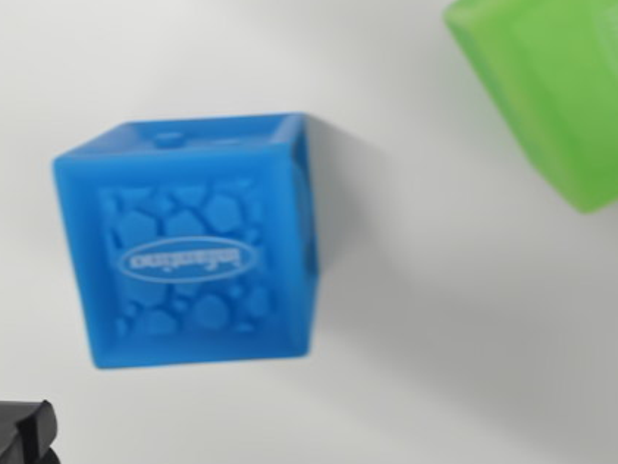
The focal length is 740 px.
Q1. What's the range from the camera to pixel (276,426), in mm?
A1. About 246 millimetres

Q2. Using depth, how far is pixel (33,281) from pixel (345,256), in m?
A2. About 0.097 metres

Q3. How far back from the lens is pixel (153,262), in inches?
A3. About 7.1 inches

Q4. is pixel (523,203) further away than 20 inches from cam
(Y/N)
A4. N

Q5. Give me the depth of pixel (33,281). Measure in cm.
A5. About 23.8 centimetres

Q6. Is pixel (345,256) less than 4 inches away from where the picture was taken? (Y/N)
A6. N

